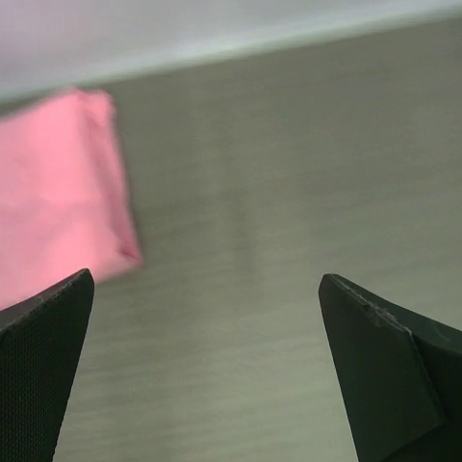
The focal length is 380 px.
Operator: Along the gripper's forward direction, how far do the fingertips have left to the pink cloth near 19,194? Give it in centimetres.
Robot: 20.8 cm
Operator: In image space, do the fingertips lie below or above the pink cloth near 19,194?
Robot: below
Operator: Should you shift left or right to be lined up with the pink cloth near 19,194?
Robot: left
